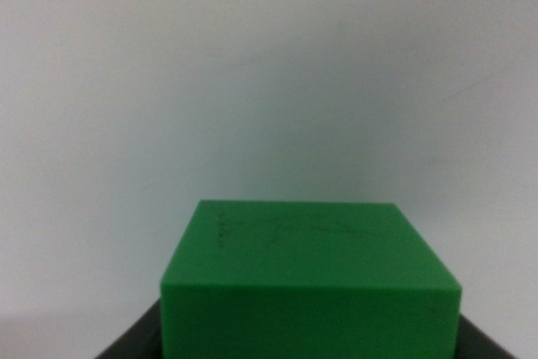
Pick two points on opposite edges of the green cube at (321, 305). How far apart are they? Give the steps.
Real size ≈ 5.3 cm
Opposite edges: (161, 305), (459, 305)
Size in the image = 459 - 161 = 298 px
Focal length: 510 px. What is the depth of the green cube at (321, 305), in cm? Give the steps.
Depth = focal length × real size / size in the image = 510 × 5.3 / 298 = 9.1 cm
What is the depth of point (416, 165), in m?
0.17
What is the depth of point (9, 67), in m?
0.16
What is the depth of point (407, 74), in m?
0.16
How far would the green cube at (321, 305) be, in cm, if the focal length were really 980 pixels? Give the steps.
Depth = focal length × real size / size in the image = 980 × 5.3 / 298 = 17.4 cm
